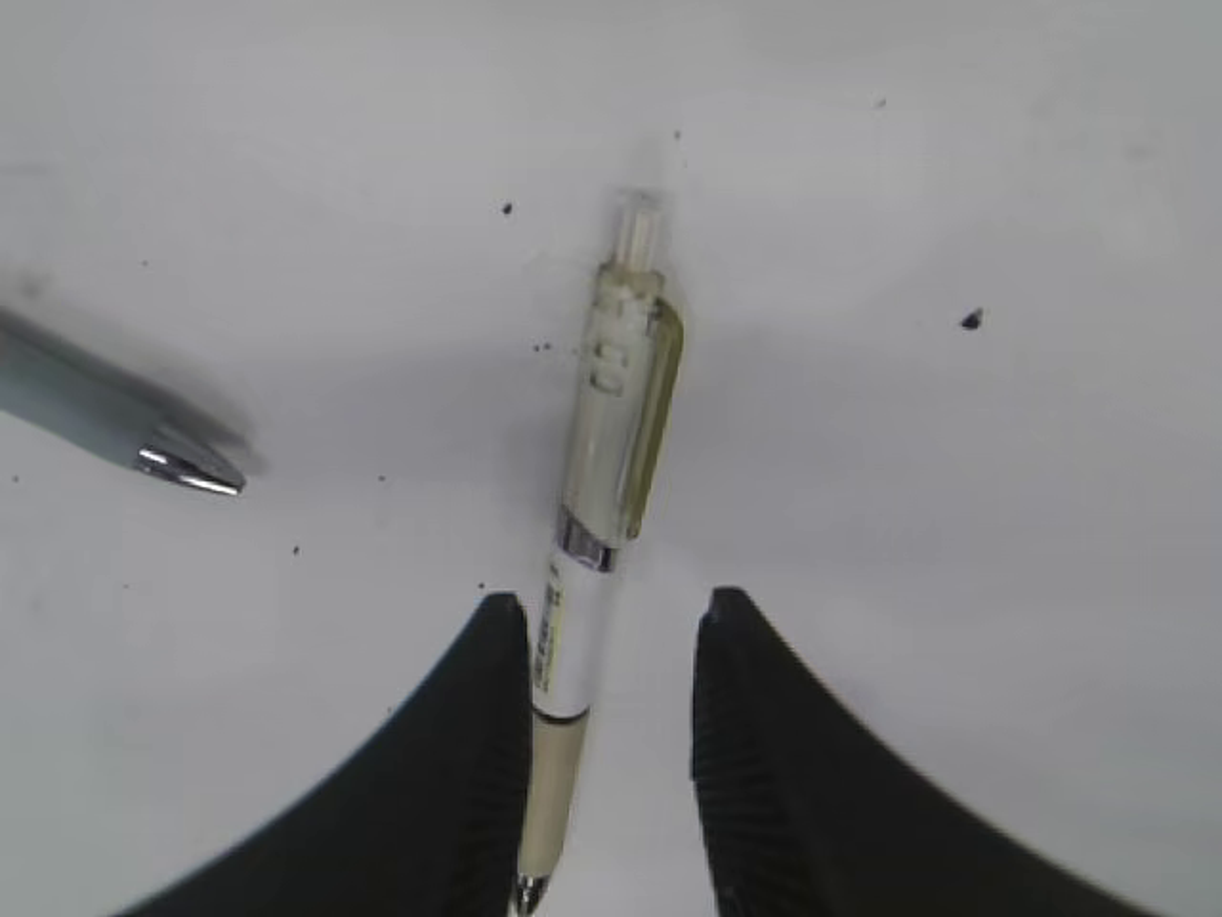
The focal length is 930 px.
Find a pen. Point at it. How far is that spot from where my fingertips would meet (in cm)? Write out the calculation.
Where the fingertips would meet: pixel (605, 618), depth ≈ 12.1 cm
Pen: pixel (52, 392), depth ≈ 15.2 cm
Ahead = object depth - fingertip depth = 15.2 - 12.1 = 3.1 cm
Right of the fingertips ≈ -8.9 cm
Down from the fingertips ≈ -3.0 cm
Straight-line distance = √(ahead² + right² + down²) = √(3.1² + (-8.9)² + (-3.0)²) = 9.9 cm
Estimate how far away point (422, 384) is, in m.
0.162
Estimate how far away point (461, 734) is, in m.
0.084
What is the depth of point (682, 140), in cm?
14.6
